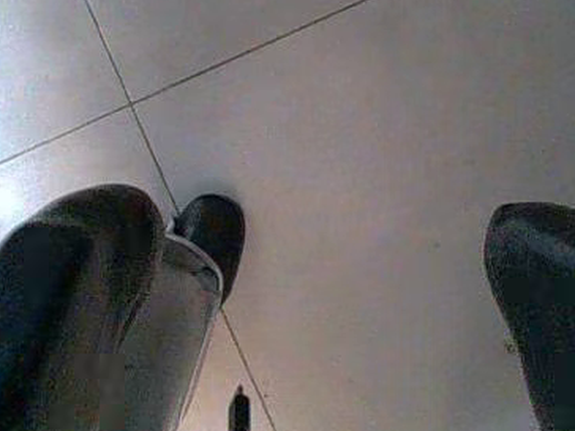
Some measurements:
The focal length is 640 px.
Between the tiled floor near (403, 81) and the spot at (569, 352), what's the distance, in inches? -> 22.2 in.
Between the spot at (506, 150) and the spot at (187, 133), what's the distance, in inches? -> 12.3 in.
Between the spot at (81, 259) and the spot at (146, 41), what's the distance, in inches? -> 22.7 in.
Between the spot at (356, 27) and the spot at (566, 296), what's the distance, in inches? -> 22.3 in.
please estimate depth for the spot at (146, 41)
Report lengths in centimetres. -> 60.7 cm.
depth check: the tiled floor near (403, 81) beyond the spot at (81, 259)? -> Yes.
